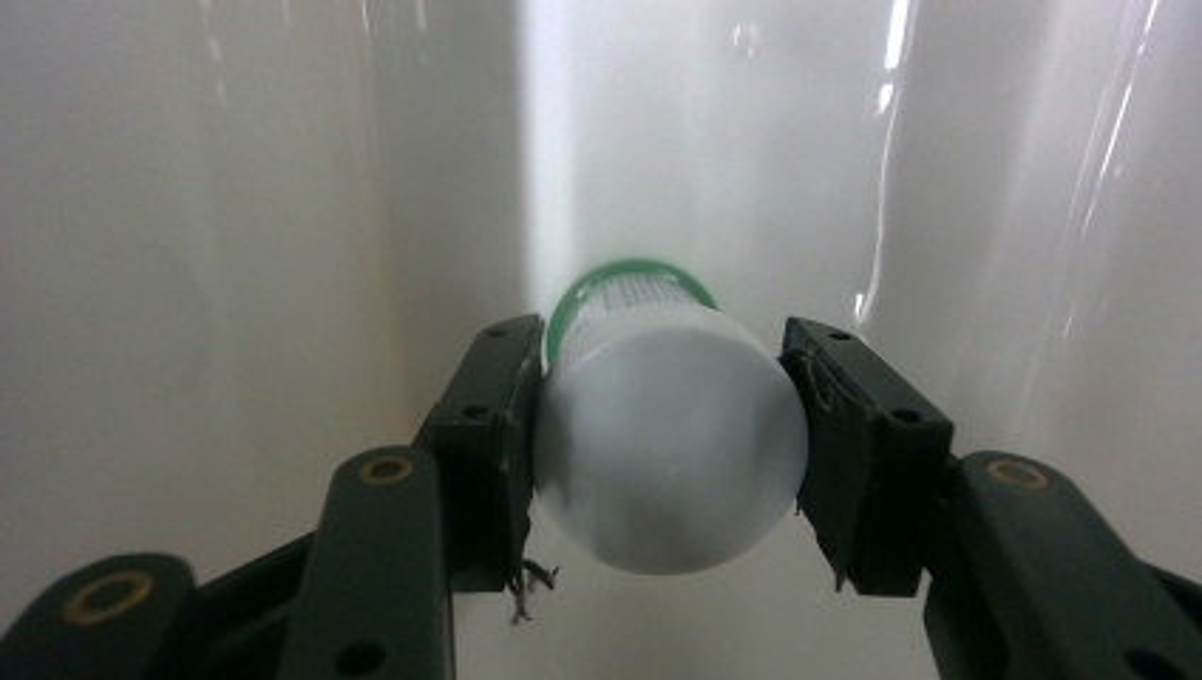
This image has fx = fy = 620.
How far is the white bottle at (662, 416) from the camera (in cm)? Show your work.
True size: about 3.8 cm
Opposite edges: (559, 520), (747, 332)
Size in the image = sqrt((747 - 559)^2 + (520 - 332)^2) = 266 px
Depth = focal length * true size / size in the image = 620 * 3.8 / 266 = 8.9 cm
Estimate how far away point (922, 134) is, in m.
0.13
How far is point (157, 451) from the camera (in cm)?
16.6
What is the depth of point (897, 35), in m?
0.12
